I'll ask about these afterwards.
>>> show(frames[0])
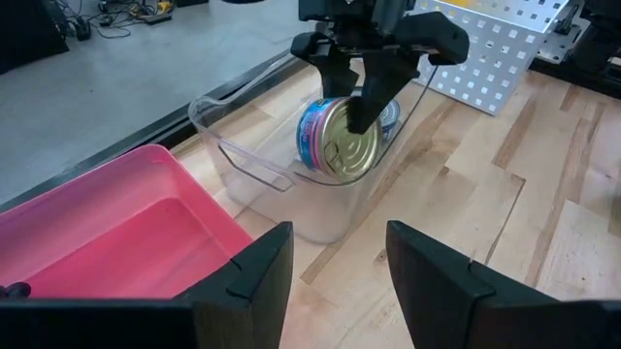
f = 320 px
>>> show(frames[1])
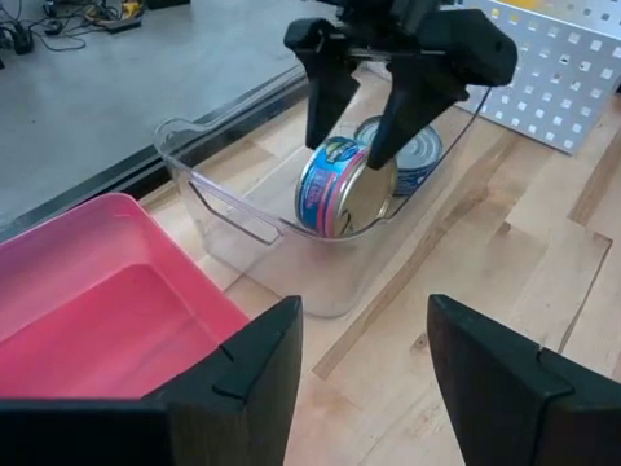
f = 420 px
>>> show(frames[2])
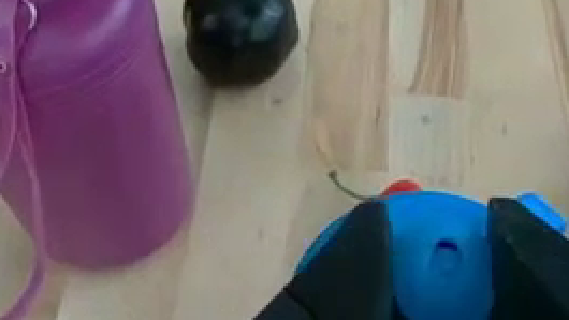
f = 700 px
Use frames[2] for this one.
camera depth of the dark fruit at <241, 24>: 0.330 m
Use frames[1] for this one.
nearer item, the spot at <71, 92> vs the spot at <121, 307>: the spot at <121, 307>
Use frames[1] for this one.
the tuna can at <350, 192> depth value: 0.281 m
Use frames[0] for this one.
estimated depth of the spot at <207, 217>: 0.304 m
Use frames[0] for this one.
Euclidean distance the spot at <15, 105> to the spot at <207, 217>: 2.194 m
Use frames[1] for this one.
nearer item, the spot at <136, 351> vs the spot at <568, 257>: the spot at <136, 351>
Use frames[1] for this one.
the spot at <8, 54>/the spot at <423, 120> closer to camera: the spot at <423, 120>
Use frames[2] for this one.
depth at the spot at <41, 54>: 0.201 m
